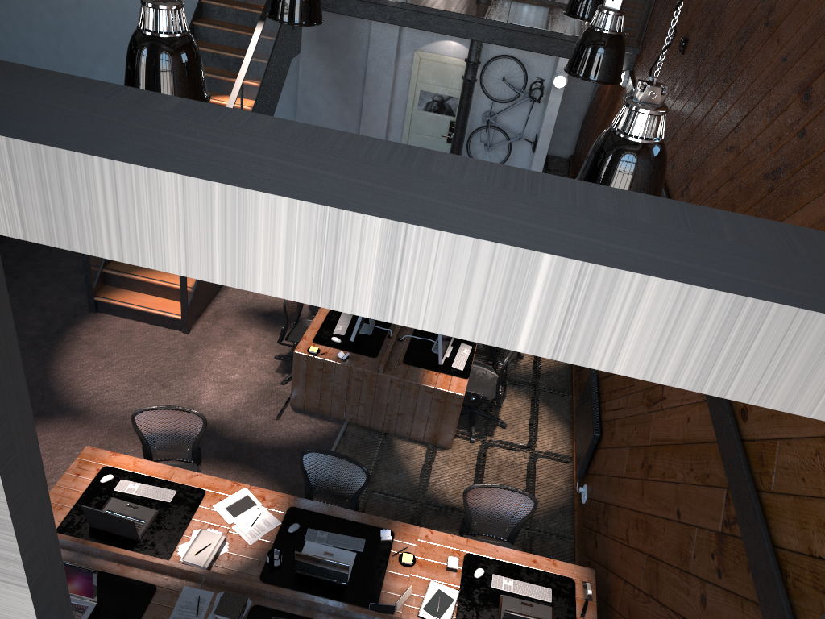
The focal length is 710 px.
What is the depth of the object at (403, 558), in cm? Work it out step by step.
Endpoints: (400, 550), (413, 565)
Real size ~ 14.9 cm
Size in the image = sqrt((413 - 400)**2 + (565 - 550)**2) = 20 px
Depth = focal length * real size / size in the image = 710 * 14.9 / 20 = 529.0 cm
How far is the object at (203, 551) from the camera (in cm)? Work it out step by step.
Endpoints: (211, 530), (196, 566)
Real size ~ 27.6 cm
Size in the image = sqrt((211 - 196)**2 + (566 - 530)**2) = 39 px
Depth = focal length * real size / size in the image = 710 * 27.6 / 39 = 502.5 cm
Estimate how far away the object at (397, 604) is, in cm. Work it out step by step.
Endpoints: (368, 608), (411, 589)
Real size ~ 32.3 cm
Size in the image = sqrt((411 - 368)**2 + (608 - 589)**2) = 47 px
Depth = focal length * real size / size in the image = 710 * 32.3 / 47 = 487.9 cm
